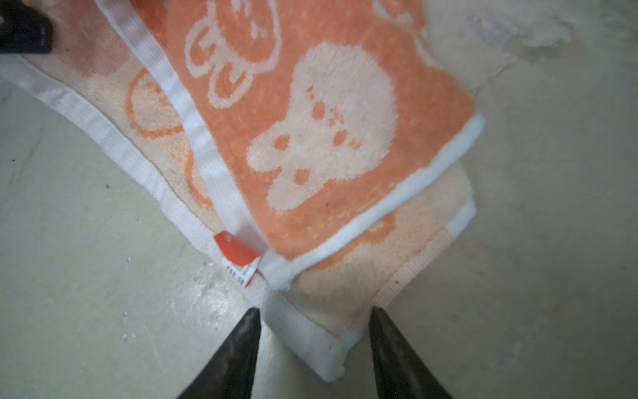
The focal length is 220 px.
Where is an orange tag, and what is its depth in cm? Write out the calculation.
Location: (240, 261)
Opposite edges: (216, 243), (253, 273)
Span in the image = √((253 - 216)² + (273 - 243)²) = 48 px
True span ≈ 2.0 cm
Distance from the camera = focal length × true span / span in the image = 220 × 2.0 / 48 = 9.2 cm
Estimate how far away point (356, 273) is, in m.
0.102
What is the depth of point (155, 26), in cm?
13.0
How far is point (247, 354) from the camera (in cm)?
7.8
